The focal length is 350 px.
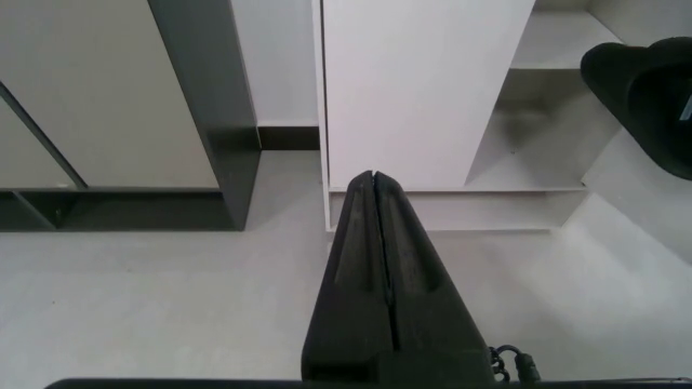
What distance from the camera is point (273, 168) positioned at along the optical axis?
0.749 metres

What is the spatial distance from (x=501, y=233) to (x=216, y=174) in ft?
1.644

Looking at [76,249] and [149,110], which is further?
[76,249]

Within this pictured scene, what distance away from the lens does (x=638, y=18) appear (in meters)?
0.468

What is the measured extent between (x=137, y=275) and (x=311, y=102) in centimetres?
44.0

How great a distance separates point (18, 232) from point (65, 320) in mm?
231

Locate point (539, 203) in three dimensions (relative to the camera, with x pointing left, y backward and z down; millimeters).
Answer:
(-356, -648, 7)

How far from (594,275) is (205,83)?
683 mm

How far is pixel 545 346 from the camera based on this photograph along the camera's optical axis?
526 mm

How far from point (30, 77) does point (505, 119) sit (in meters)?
0.697

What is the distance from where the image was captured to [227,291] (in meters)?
0.567

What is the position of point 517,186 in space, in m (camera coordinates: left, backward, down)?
(-0.270, -0.555, -0.021)

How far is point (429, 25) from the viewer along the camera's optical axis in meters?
0.358

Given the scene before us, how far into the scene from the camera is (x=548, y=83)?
641 millimetres

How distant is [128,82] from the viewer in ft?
1.330

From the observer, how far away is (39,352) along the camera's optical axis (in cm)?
50.4

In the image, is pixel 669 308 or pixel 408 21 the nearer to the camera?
pixel 408 21

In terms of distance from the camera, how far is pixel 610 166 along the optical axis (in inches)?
19.78

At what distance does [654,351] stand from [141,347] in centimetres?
76.1

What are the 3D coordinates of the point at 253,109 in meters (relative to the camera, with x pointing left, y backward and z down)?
(0.186, -0.709, -0.182)

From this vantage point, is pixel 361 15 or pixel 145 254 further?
pixel 145 254
